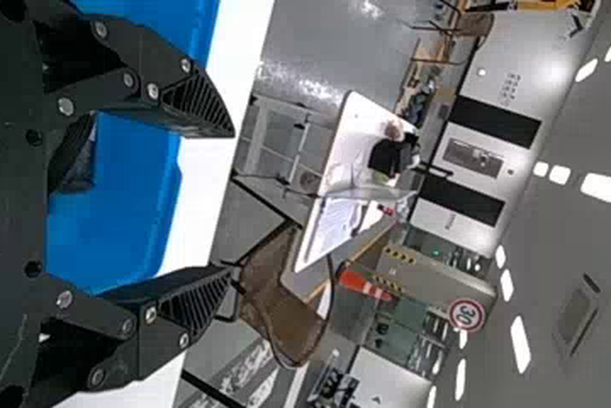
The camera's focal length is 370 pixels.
> Suppose the image is rotated so its right edge becomes the top edge. Would the traffic cone be above or below the round red-rimmed sign?
below
> Claim one: the round red-rimmed sign sits left of the traffic cone. Claim two: the round red-rimmed sign sits right of the traffic cone. Which claim is false, the second claim or the first claim?
the first claim
